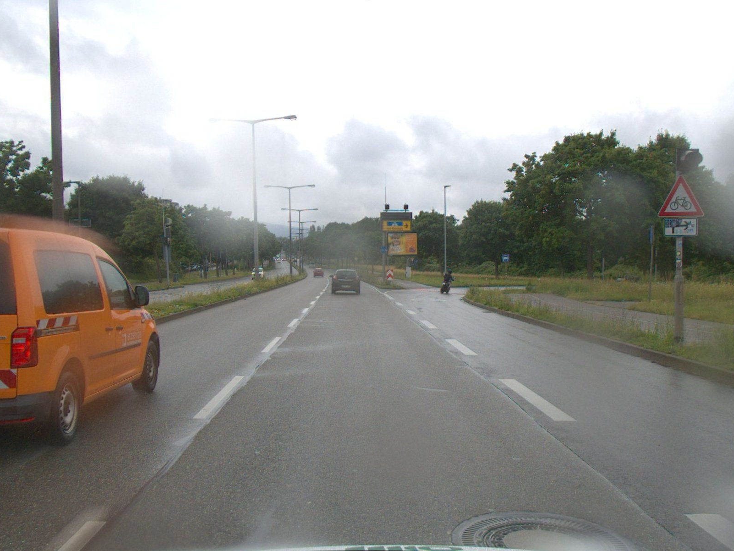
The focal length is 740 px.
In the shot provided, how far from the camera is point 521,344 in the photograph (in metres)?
15.2

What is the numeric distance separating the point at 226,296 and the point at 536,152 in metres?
40.2

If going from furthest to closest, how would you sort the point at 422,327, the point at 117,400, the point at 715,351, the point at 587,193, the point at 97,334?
the point at 587,193, the point at 422,327, the point at 715,351, the point at 117,400, the point at 97,334

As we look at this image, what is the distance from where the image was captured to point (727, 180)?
238 feet

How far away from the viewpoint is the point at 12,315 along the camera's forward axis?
525cm

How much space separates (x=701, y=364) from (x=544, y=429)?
5.89 meters

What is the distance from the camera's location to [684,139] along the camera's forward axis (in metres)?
67.8

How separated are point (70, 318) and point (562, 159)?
57.1 metres

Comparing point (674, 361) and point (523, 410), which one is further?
point (674, 361)

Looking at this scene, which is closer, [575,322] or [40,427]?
[40,427]

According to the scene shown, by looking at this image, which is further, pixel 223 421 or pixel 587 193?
pixel 587 193

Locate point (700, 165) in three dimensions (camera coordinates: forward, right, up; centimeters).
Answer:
(6715, 3020, 954)

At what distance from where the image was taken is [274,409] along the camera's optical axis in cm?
784

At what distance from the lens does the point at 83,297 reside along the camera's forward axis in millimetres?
6224

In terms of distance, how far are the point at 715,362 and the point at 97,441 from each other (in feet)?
30.0

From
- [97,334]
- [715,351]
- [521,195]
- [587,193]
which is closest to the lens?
[97,334]

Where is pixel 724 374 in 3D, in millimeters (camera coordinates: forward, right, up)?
(10973, 5277, -1393)

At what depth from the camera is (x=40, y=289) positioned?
18.5 feet

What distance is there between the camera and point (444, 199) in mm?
67926

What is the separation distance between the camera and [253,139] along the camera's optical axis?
47.7 m

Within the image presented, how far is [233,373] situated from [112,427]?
3412 millimetres

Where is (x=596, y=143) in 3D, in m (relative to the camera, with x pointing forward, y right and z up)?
(63.24, 19.57, 10.77)

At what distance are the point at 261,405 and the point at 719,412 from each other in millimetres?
4941
